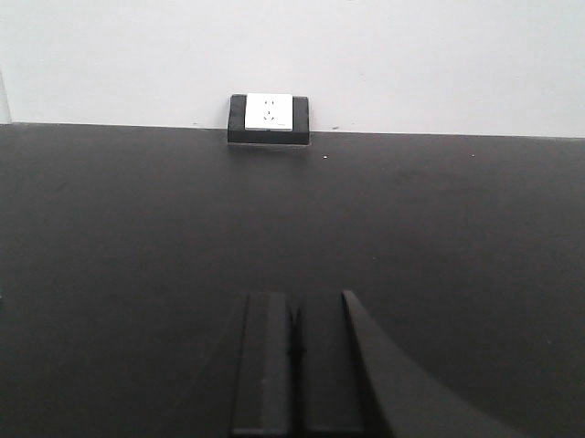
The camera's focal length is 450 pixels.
Q1. which is nearer, the wall at 270,50 or the spot at pixel 136,345
A1. the spot at pixel 136,345

Q2. Which lies at a shorter distance from the camera: the spot at pixel 47,285 or the spot at pixel 277,127?
A2. the spot at pixel 47,285

Q3. distance from the wall at 270,50 to the spot at pixel 277,127?
A3. 14.6 centimetres

